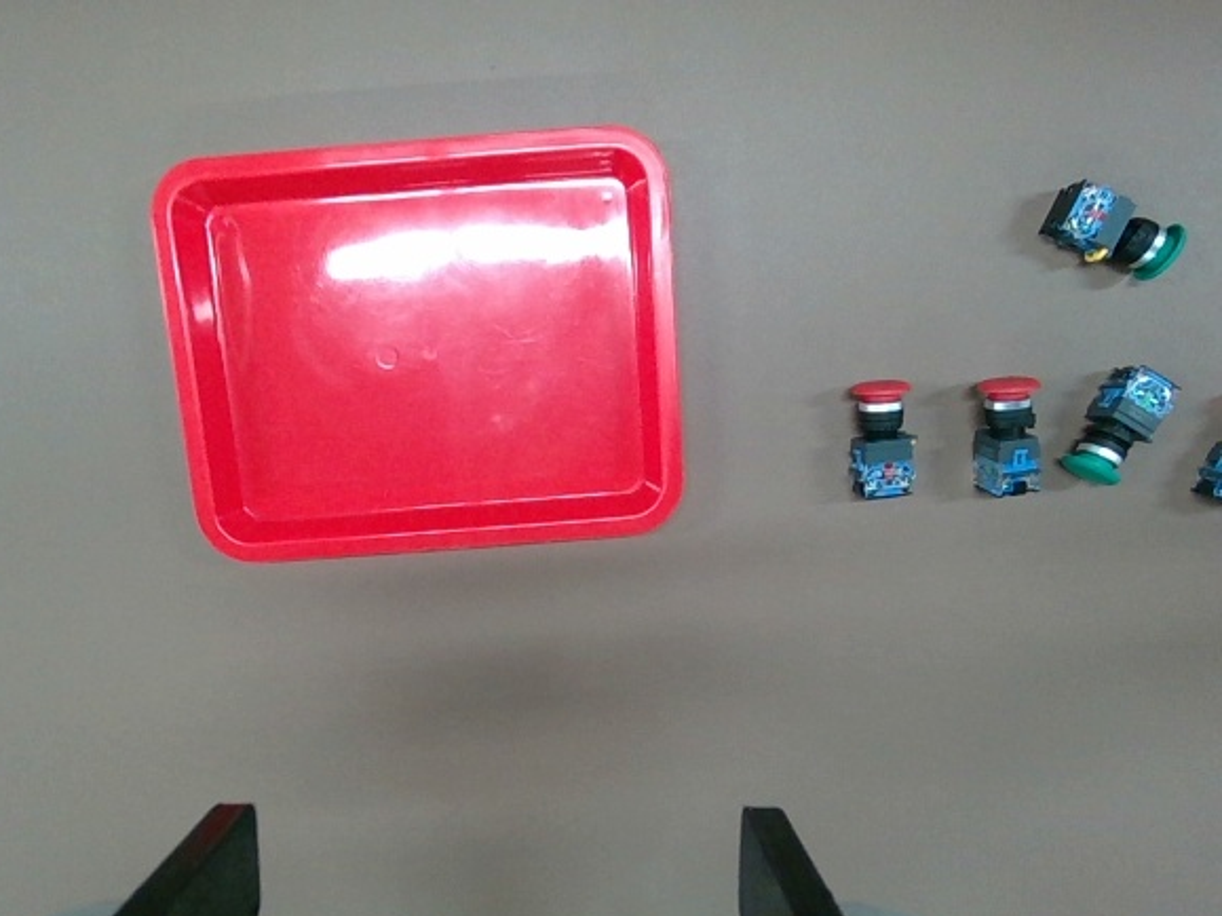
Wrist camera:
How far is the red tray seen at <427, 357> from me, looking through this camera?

That's 56.1cm.

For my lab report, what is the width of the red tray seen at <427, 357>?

Around 33.0cm across.

